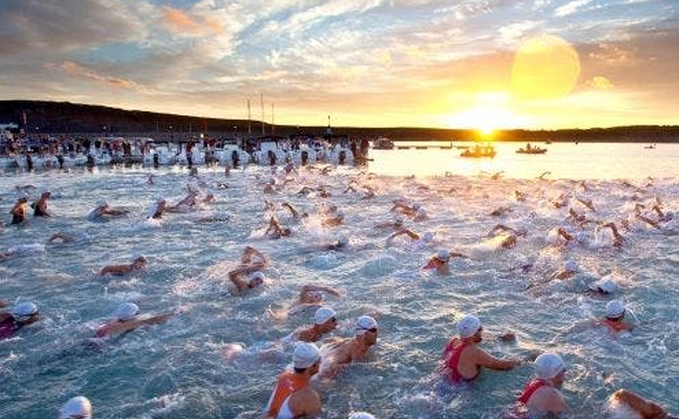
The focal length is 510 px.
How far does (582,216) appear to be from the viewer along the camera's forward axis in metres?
17.0

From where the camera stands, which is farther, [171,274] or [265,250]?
[265,250]

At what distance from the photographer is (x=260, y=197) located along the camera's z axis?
25856mm

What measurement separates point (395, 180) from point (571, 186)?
35.7ft

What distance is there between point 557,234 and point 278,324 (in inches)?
370

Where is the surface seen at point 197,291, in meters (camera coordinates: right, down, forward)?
(-2.94, 1.71, 10.83)

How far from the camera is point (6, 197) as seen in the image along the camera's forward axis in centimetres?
2515

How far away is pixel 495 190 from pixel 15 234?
22461mm

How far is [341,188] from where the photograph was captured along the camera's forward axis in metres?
29.2

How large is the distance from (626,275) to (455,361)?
7.06 metres

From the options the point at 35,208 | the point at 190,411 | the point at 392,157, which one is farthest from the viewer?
the point at 392,157

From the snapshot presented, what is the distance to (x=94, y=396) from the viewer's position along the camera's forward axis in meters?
6.75

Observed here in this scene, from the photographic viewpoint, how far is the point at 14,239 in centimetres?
1596

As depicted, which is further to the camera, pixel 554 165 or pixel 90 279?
pixel 554 165

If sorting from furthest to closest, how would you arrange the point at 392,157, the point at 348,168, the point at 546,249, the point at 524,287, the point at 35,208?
1. the point at 392,157
2. the point at 348,168
3. the point at 35,208
4. the point at 546,249
5. the point at 524,287

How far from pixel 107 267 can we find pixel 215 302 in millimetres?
3299

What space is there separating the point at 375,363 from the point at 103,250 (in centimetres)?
1013

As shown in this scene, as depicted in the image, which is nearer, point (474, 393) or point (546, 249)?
point (474, 393)

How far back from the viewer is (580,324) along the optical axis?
849 centimetres

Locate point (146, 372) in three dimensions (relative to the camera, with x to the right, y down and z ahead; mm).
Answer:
(-2698, 2293, 7340)

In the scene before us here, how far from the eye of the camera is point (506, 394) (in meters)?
6.43

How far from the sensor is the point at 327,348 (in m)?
7.30

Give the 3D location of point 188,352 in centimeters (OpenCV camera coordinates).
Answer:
(-228, 217, 793)
